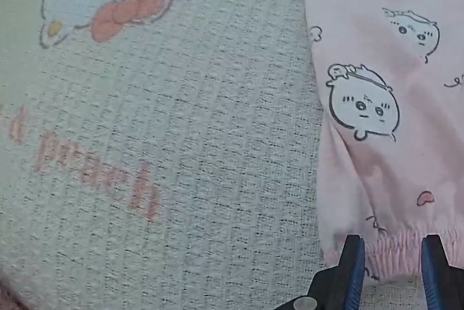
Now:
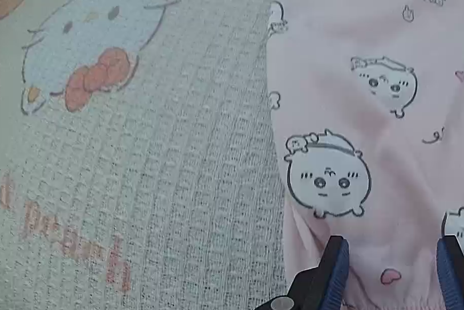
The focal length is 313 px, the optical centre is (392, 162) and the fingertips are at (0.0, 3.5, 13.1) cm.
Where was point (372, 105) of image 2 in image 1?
[401, 48]
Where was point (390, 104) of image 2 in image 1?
[417, 50]
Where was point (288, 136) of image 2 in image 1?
[330, 64]
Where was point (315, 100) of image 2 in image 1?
[352, 37]
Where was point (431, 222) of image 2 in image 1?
[454, 154]
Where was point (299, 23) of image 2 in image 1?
out of view
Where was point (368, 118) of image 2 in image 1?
[398, 59]
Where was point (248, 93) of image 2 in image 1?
[285, 31]
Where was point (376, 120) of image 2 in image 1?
[405, 62]
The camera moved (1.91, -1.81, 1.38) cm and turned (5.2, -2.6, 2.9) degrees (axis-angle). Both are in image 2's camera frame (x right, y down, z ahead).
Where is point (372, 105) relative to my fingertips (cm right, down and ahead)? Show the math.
In image 1: (401, 48)
Lens distortion: small
Corrected for the turn = (401, 48) rotated by (-5.2, 2.6, -2.9) degrees = (410, 78)
Parallax in x = 410 - 372 = 38 px
Pixels from centre = 410 - 392 = 18 px
Depth = (focal length * move right - pixels from centre * move ahead) / parallax = (313 * 1.91 - 18 * 1.38) / 38 = (597.83 - 24.84) / 38 = 572.99 / 38 = 15.1 cm
Right of the camera = (x - centre x) * depth / focal length = (372 - 392) * 15.1 / 313 = -1.0 cm
Down from the camera = (y - centre y) * depth / focal length = (105 - 162) * 15.1 / 313 = -2.7 cm
From the fingertips = (right, down, depth) - fingertips = (-1.0, -2.7, 15.1) - (0.0, 3.5, 13.1) = (-1.0, -6.2, 2.0) cm
Would the fingertips close on that exact spot? no
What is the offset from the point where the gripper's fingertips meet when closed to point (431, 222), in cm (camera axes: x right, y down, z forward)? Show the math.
In image 1: (454, 154)
Lens distortion: small
Corrected for the turn = (454, 154) rotated by (-5.2, 2.6, -2.9) degrees = (469, 179)
Parallax in y = 179 - 222 = -43 px
Pixels from centre = 179 - 162 = 17 px
Depth = (focal length * move down - pixels from centre * move ahead) / parallax = (313 * (-1.81) - 17 * 1.38) / (-43) = (-566.53 - 23.46) / (-43) = -589.99 / (-43) = 13.7 cm
Right of the camera = (x - centre x) * depth / focal length = (431 - 392) * 13.7 / 313 = 1.7 cm
Down from the camera = (y - centre y) * depth / focal length = (222 - 162) * 13.7 / 313 = 2.6 cm
From the fingertips = (right, down, depth) - fingertips = (1.7, 2.6, 13.7) - (0.0, 3.5, 13.1) = (1.7, -0.9, 0.6) cm
Would the fingertips close on that exact spot? maybe
